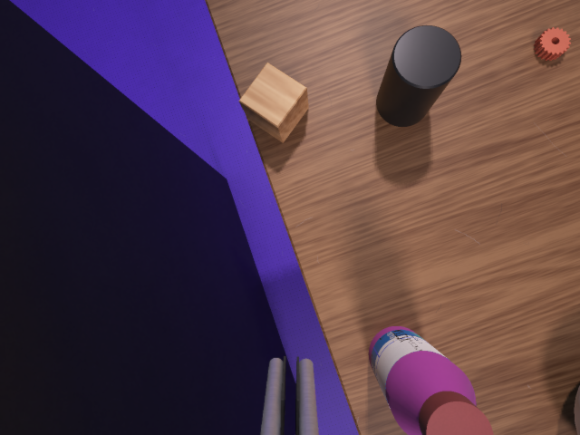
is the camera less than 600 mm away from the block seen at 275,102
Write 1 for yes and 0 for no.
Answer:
1
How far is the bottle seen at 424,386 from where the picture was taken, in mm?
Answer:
185 mm
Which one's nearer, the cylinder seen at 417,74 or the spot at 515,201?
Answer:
The cylinder seen at 417,74
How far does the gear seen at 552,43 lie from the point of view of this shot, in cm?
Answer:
29.9 cm
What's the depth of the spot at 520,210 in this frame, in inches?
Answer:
11.6 in
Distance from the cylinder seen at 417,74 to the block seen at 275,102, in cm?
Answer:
10.9 cm
